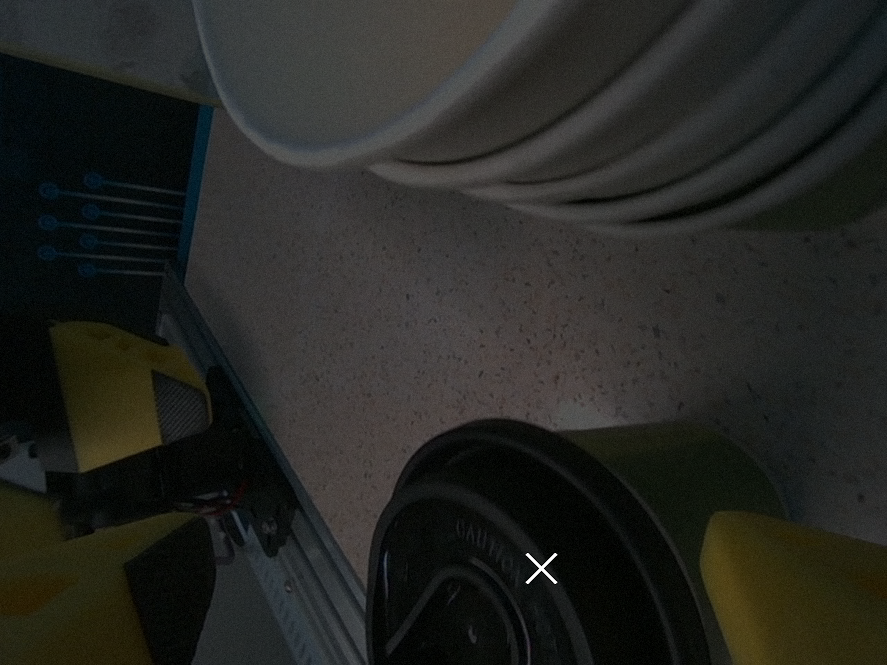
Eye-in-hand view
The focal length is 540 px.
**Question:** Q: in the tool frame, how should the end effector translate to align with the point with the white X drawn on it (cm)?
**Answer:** Right by 1.7 centimeters, down by 1.3 centimeters

